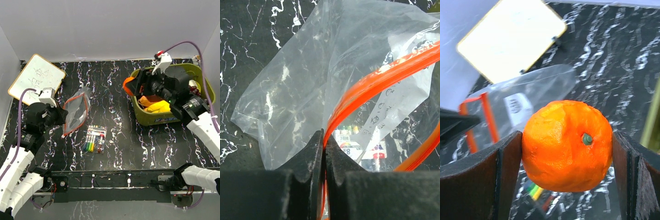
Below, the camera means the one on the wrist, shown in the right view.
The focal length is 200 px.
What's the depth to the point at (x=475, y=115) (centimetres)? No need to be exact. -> The estimated depth of the point at (x=475, y=115) from the camera is 42 centimeters.
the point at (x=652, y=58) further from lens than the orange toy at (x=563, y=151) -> yes
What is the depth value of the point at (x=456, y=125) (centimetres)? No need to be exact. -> From the viewpoint of this photo, the point at (x=456, y=125) is 40 centimeters away.
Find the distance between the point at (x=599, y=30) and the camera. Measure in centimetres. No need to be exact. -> In camera coordinates, the point at (x=599, y=30) has a depth of 60 centimeters.
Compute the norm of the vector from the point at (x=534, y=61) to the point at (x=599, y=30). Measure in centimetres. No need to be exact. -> The vector from the point at (x=534, y=61) to the point at (x=599, y=30) has a length of 22 centimeters.
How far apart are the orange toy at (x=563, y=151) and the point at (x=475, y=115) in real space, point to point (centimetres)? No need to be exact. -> Measured point to point, the orange toy at (x=563, y=151) and the point at (x=475, y=115) are 33 centimeters apart.
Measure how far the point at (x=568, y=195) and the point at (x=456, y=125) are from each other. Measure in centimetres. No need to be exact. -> Going straight from the point at (x=568, y=195) to the point at (x=456, y=125) covers 28 centimeters.
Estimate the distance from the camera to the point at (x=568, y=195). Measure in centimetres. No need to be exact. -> Seen from the camera, the point at (x=568, y=195) lies at a depth of 46 centimeters.
